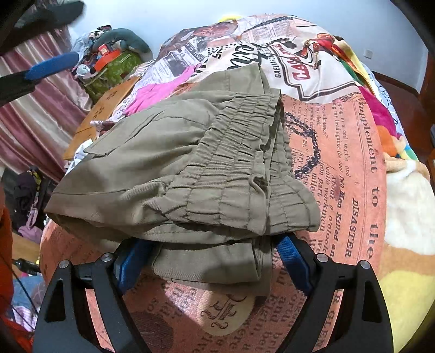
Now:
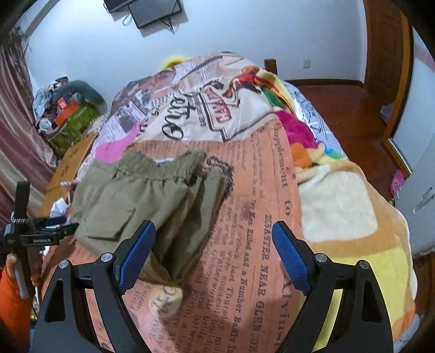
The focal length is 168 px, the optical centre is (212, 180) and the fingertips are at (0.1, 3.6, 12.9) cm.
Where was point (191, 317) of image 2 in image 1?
[259, 334]
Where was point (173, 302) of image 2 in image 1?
[237, 314]
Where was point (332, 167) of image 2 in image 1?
[416, 165]
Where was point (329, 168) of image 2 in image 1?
[415, 166]
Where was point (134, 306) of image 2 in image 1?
[171, 311]
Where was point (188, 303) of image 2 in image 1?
[260, 314]
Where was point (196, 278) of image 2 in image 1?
[279, 277]
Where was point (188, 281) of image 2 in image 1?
[268, 282]
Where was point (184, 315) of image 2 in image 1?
[250, 333]
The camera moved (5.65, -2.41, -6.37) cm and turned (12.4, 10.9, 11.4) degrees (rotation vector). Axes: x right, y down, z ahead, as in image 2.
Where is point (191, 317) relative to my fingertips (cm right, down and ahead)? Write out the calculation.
Same point in image 1: (259, 334)
Lens distortion: too large to triangulate
Estimated depth ≈ 11.5 cm
Right of the camera ≈ -1.9 cm
Down from the camera ≈ 12.5 cm
Offset = (right, down, depth) − fingertips = (-1.9, 12.5, 11.5) − (0.1, 3.6, 12.9) = (-2.0, 8.9, -1.4) cm
Between the fingers? no
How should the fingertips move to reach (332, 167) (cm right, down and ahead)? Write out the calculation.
Same point in image 1: (416, 165)
Lens distortion: too large to triangulate
Estimated depth ≈ 20.5 cm
Right of the camera ≈ 18.0 cm
Down from the camera ≈ -2.0 cm
Offset = (right, down, depth) − fingertips = (18.0, -2.0, 20.5) − (0.1, 3.6, 12.9) = (17.9, -5.6, 7.6) cm
Between the fingers? no
